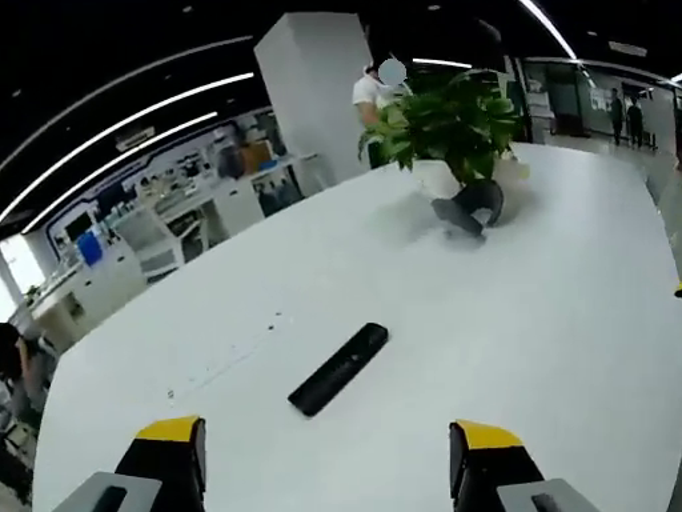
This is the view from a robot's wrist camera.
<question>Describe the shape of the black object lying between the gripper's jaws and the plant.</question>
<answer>A long, slim bar</answer>
<question>Tell me how far into the scene the slim black remote control located at (339, 368) sits, measured from the camera. No need to be exact.</question>
<answer>317 millimeters</answer>
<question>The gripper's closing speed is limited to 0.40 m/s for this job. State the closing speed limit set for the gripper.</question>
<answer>The gripper's closing speed is limited to 0.40 m/s.</answer>
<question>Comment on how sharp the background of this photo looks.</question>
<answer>The background looks soft and somewhat blurry, with little fine detail.</answer>
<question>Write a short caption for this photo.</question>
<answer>Gripper above an office table</answer>
<question>Between the surface at (461, 450) and the big white table located at (558, 287), what's closest to the camera?</question>
<answer>the surface at (461, 450)</answer>
